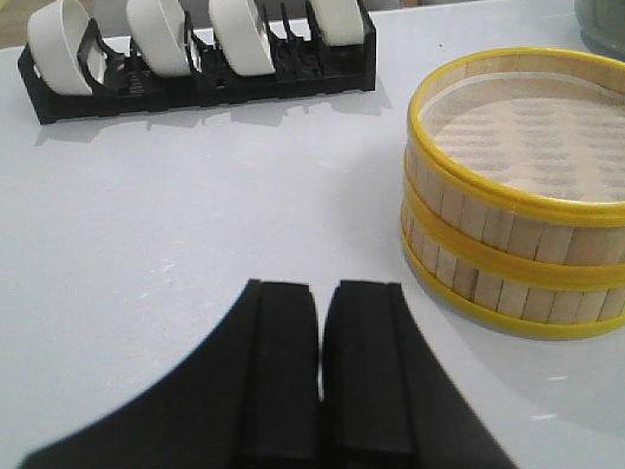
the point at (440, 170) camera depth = 0.399 m
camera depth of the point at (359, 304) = 0.107 m
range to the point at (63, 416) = 0.415 m
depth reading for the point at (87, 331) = 0.465 m
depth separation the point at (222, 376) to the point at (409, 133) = 0.356 m
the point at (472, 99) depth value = 0.494 m
